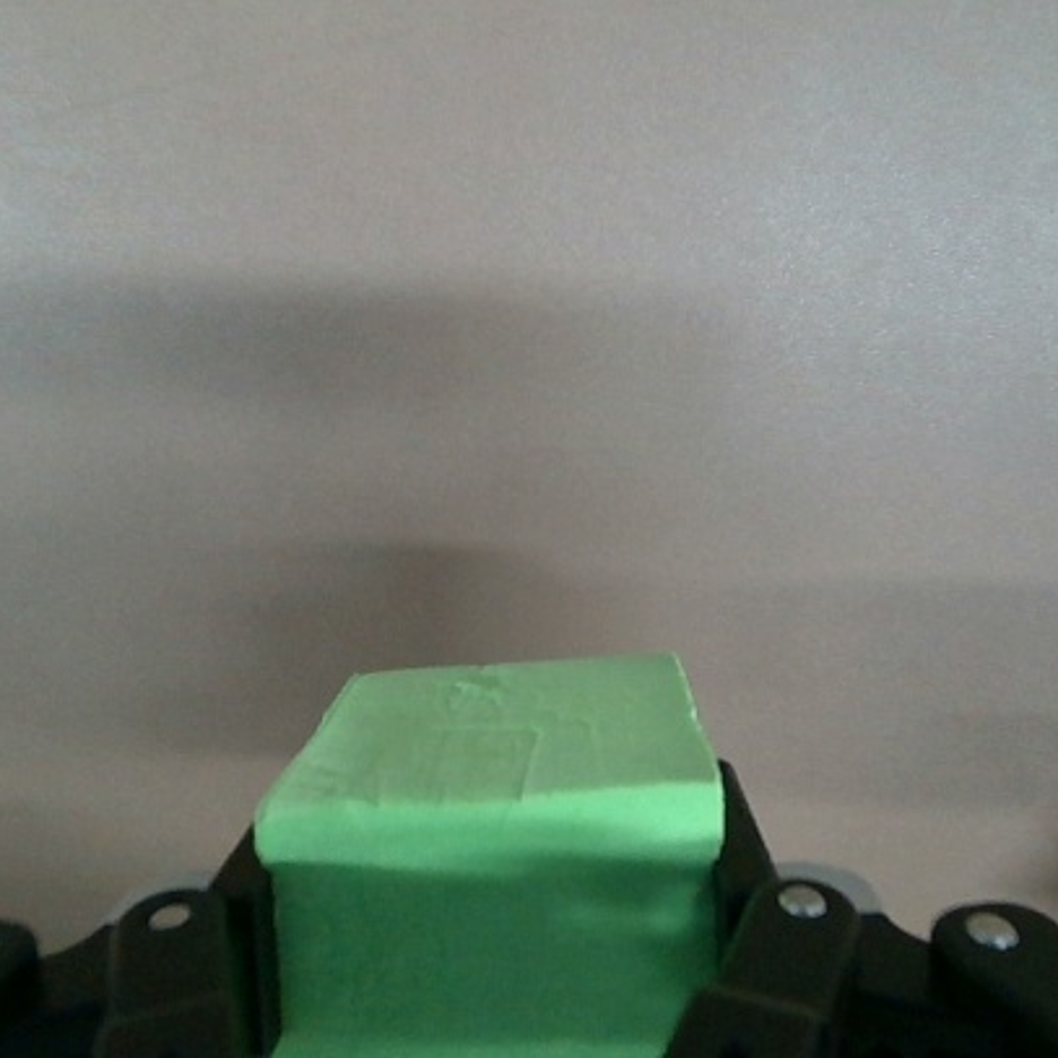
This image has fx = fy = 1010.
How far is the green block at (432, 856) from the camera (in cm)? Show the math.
Physical span: about 5.6 cm
Edges: (261, 856), (716, 856)
Span in pixels = 716 - 261 = 455 px
Distance from the camera = focal length * physical span / span in pixels = 1010 * 5.6 / 455 = 12.4 cm
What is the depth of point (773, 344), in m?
0.270
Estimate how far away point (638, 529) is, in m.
0.280
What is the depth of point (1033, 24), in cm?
25.4
